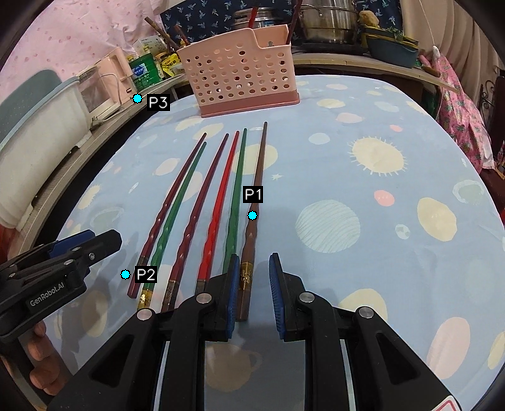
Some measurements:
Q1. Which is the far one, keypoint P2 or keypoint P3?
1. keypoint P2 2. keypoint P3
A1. 2

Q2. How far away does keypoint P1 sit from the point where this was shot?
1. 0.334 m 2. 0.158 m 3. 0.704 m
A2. 2

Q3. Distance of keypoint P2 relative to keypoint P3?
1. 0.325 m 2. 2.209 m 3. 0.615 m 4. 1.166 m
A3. 3

